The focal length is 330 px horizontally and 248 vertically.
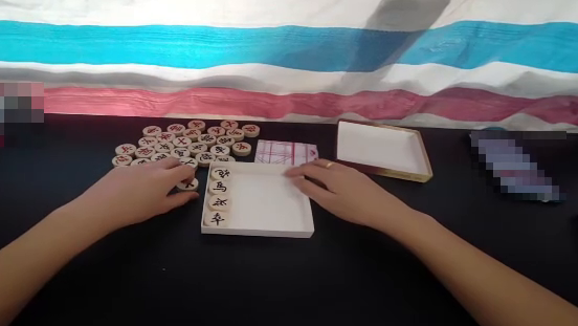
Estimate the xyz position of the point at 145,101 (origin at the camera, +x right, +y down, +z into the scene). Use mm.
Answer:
(-215, -120, 462)

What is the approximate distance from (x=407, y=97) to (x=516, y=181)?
0.674ft

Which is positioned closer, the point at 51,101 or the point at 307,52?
the point at 307,52

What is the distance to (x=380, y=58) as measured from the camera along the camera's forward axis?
0.425 m

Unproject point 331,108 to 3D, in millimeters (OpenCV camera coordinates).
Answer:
(63, -113, 529)

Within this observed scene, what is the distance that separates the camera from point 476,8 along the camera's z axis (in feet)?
1.321

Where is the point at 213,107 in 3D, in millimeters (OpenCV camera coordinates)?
(-122, -116, 510)

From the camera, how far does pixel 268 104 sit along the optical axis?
1.601ft

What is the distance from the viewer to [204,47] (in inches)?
14.91

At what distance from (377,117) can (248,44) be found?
0.271 metres

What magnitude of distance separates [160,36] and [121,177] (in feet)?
0.718

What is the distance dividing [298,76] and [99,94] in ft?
0.953

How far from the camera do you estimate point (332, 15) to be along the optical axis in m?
0.349

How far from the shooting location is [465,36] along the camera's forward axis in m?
0.435

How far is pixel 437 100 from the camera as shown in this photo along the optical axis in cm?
55.7

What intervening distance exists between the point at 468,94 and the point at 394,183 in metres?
0.225

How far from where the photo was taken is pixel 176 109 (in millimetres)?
504

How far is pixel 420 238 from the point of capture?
336 millimetres

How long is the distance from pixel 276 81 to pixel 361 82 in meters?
0.122
